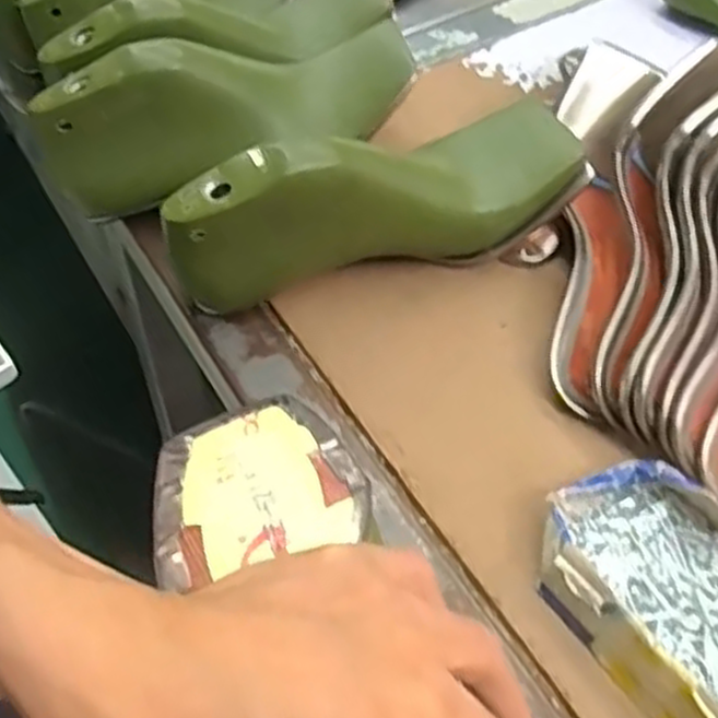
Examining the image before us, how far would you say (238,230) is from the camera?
1.365 feet

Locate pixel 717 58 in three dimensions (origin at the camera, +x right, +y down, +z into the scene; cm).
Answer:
(20.7, -17.5, 48.7)

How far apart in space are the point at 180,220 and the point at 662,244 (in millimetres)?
252

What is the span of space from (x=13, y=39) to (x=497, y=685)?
0.523 metres

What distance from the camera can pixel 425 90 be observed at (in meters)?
0.611

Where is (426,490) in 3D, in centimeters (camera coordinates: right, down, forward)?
(3.1, 5.9, 41.8)

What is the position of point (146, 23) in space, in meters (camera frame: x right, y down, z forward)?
(-0.131, -0.208, 0.497)

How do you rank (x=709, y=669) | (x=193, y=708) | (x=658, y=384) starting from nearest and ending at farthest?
(x=193, y=708)
(x=709, y=669)
(x=658, y=384)

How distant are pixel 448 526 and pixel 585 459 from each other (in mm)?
77

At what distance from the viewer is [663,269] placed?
0.449 metres

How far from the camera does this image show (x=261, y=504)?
0.312 meters

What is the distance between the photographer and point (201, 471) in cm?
33.4

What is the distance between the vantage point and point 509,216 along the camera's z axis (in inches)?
18.52

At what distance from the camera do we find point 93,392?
1.711 m

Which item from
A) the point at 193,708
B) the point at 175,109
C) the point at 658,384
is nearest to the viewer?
the point at 193,708

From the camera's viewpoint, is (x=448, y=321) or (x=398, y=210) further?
(x=448, y=321)

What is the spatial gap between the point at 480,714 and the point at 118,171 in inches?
13.67

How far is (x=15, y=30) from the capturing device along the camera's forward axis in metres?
0.562

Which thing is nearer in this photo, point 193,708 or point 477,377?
point 193,708

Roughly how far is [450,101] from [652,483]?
1.050 ft

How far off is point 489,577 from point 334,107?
0.285 meters

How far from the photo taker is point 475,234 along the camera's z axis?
47.0 centimetres

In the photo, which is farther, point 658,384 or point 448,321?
point 448,321
